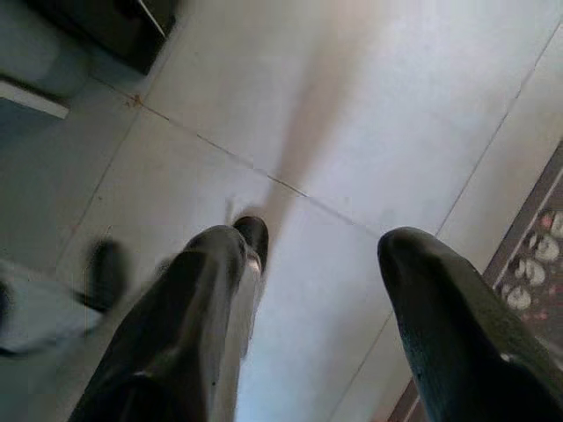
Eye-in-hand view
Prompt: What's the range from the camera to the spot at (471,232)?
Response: Roughly 65.3cm.

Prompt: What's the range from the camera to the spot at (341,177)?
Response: Roughly 64.0cm.

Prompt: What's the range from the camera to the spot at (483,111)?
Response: Roughly 63.7cm.

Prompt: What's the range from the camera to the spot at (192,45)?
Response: Roughly 61.6cm.

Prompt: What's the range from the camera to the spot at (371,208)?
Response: Roughly 64.3cm.

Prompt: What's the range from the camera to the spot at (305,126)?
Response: Roughly 62.8cm.

